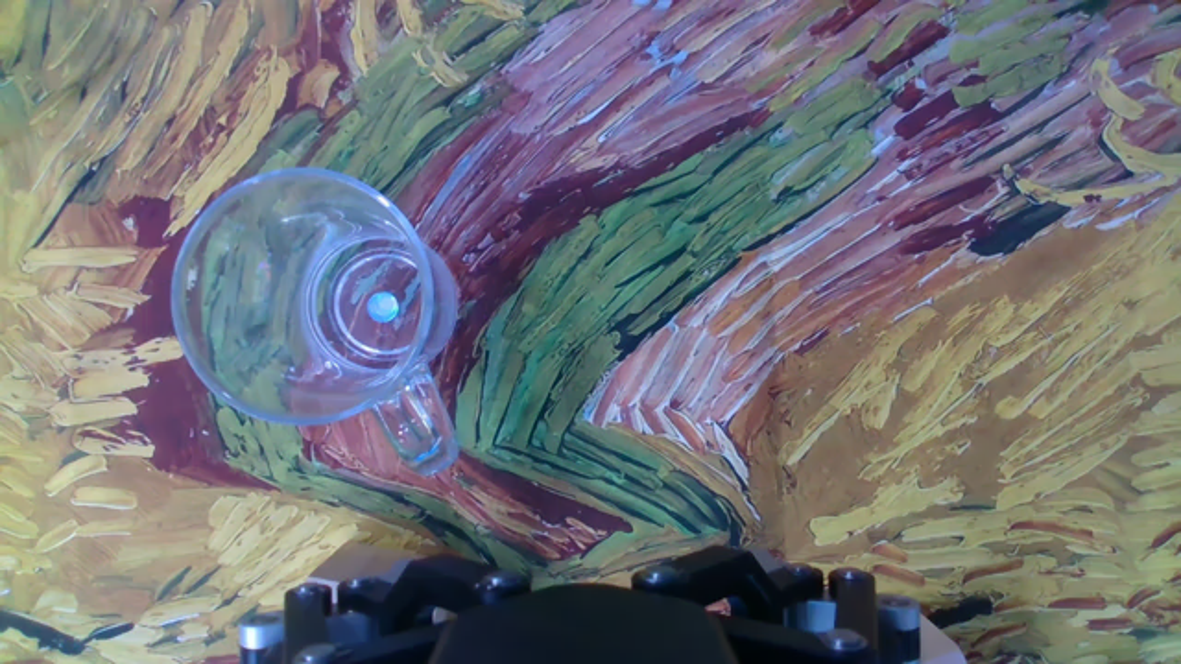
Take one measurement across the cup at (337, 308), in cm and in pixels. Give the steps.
True size ≈ 13.5 cm
Endpoints: (179, 255), (443, 344)
Size in the image = √((443 - 179)² + (344 - 255)²) = 279 px
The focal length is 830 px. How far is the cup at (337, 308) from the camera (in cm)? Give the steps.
Depth = focal length × true size / size in the image = 830 × 13.5 / 279 = 40.2 cm
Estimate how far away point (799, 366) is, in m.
0.421
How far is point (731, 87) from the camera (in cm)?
42.1
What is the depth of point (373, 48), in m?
0.417
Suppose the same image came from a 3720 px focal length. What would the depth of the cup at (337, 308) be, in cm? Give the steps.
Depth = focal length × true size / size in the image = 3720 × 13.5 / 279 = 180.0 cm
